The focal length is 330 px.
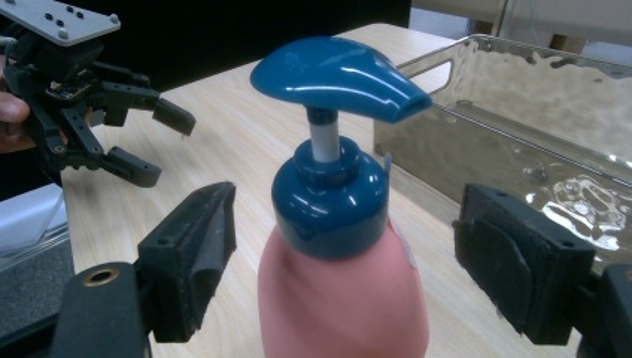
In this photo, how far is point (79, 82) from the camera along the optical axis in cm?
26.8

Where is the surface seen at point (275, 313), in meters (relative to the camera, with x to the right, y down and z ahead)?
(-0.015, 0.049, 0.116)

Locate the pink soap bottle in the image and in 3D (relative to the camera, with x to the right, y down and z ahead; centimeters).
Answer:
(343, 297), at (0.9, 3.8, 10.5)

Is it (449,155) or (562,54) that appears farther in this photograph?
(562,54)

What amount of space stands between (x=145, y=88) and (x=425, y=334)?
321 mm

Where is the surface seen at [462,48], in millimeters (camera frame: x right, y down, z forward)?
(153, -135, 335)

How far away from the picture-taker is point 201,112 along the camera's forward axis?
0.430m

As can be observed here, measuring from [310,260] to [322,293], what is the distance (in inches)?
0.46

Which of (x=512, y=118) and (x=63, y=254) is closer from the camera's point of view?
(x=512, y=118)

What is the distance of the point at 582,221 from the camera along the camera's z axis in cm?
18.5

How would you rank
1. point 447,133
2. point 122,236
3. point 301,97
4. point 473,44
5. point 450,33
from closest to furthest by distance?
point 301,97
point 447,133
point 122,236
point 473,44
point 450,33

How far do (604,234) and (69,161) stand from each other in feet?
1.155

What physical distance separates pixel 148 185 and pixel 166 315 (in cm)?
22.7

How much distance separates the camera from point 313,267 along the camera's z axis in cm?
10.5

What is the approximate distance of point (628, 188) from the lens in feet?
0.518

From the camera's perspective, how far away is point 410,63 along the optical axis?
0.983ft

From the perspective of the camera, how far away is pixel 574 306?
6.7 cm

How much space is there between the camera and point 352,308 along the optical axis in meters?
0.105
